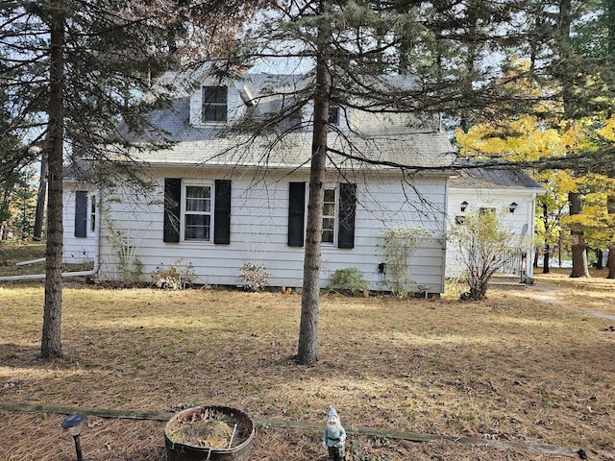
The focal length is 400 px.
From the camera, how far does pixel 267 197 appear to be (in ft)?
29.3

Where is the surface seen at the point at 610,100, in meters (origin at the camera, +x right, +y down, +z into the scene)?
(2.72, -1.17, 3.61)

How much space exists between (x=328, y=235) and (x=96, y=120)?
19.1 feet

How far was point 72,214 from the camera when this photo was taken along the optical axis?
13.3 meters

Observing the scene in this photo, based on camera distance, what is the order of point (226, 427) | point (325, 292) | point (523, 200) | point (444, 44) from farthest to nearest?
point (523, 200) > point (325, 292) > point (444, 44) > point (226, 427)

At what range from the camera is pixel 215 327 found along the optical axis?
588 cm

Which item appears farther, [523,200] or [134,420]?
[523,200]

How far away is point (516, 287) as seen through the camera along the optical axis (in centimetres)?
1138

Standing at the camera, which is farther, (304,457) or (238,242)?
(238,242)

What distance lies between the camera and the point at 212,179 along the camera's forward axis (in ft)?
30.5

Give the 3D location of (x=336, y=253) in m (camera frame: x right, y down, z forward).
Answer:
(0.67, 0.52, 9.25)

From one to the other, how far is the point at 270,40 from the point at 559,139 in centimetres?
1244

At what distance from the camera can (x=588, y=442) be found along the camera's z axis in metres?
2.82

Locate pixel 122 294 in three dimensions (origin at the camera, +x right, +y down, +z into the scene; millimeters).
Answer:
(-3879, 1340, 8430)

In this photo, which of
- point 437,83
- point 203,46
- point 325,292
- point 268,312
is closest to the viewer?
point 437,83

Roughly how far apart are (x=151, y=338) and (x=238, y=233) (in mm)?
4350

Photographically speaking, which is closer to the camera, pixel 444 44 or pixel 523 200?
pixel 444 44

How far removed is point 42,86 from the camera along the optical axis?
4090 millimetres

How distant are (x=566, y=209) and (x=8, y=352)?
71.7ft

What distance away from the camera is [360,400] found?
3.39 m

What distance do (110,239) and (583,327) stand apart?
31.5 feet

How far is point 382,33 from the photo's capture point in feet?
9.93

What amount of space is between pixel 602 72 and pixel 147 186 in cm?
466
